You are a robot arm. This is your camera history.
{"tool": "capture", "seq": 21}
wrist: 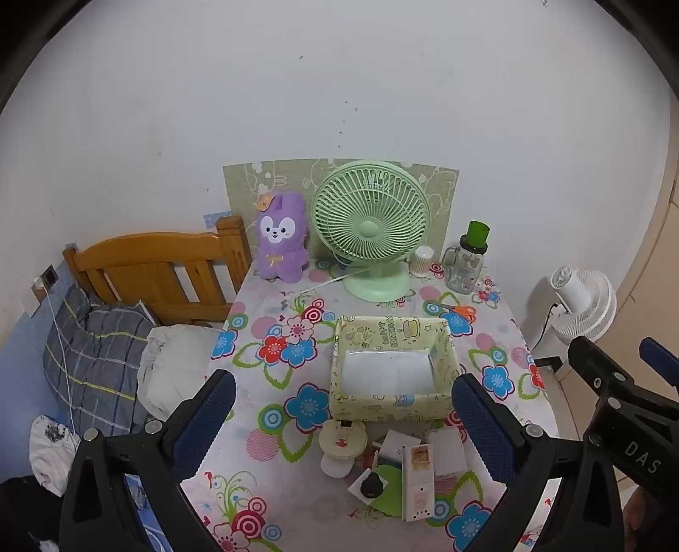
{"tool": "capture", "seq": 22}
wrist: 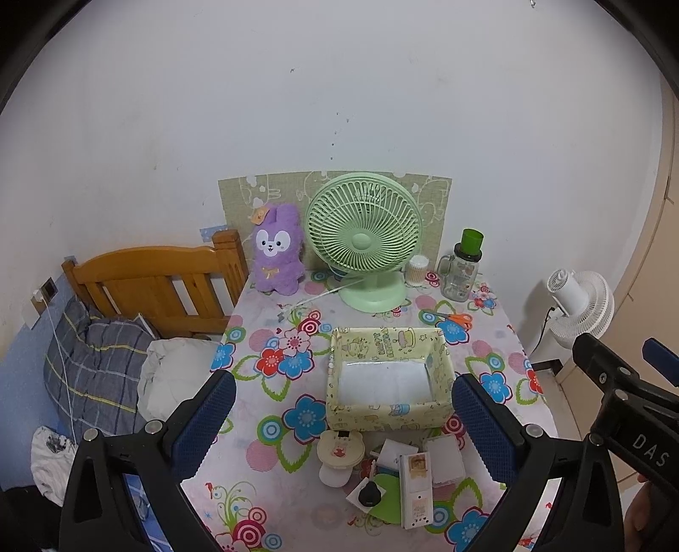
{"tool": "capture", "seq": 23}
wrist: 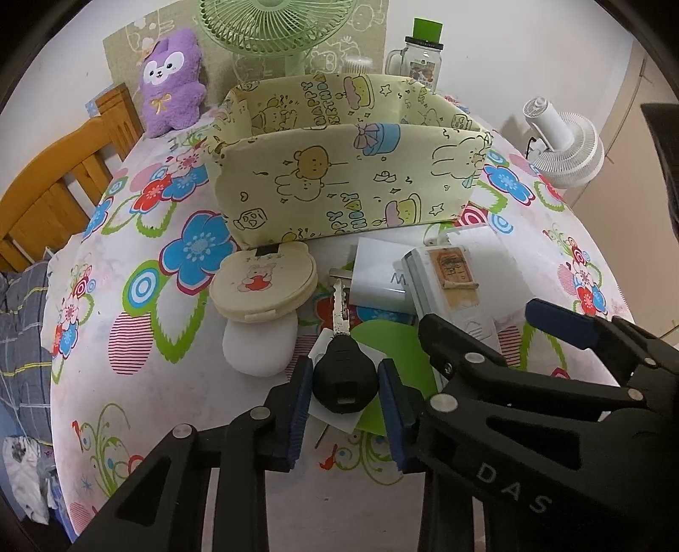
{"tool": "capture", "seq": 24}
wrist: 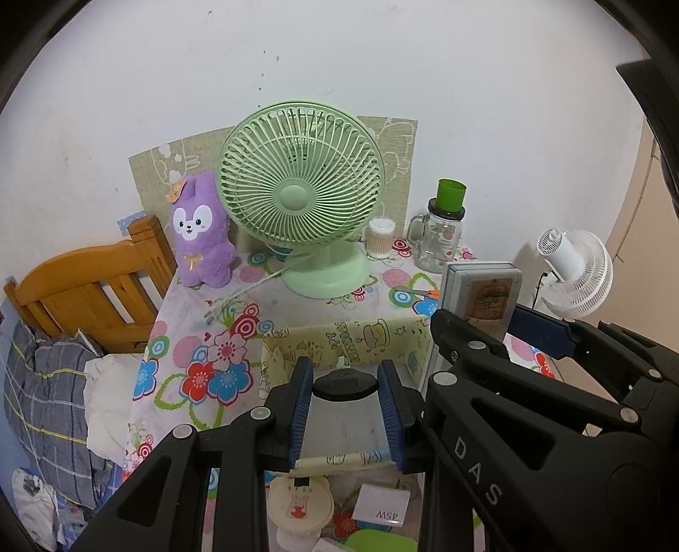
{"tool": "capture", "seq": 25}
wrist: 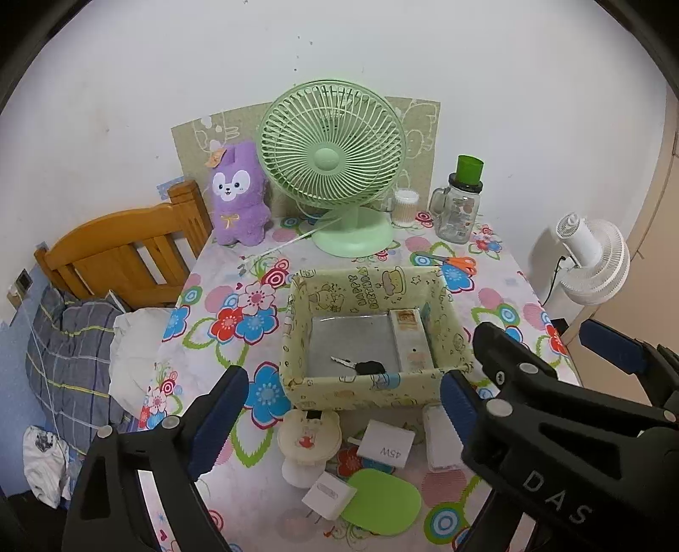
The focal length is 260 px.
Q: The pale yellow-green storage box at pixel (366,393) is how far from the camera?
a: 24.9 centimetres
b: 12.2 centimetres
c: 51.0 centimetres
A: a
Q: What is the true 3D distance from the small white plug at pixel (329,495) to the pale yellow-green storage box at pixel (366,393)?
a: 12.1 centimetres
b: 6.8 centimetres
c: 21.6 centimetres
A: a
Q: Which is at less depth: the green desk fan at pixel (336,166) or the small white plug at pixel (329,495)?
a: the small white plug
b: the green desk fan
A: a
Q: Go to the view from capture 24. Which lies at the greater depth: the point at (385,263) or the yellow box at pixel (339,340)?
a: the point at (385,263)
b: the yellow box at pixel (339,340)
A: a
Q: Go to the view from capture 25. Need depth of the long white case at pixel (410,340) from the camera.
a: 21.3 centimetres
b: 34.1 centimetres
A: b
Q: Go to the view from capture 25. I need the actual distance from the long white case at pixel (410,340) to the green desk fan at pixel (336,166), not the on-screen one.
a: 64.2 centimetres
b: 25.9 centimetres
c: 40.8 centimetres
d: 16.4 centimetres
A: b
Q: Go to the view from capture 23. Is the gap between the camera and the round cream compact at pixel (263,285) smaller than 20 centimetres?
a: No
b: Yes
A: b
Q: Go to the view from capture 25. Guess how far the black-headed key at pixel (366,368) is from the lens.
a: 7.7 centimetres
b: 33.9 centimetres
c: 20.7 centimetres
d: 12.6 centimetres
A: b
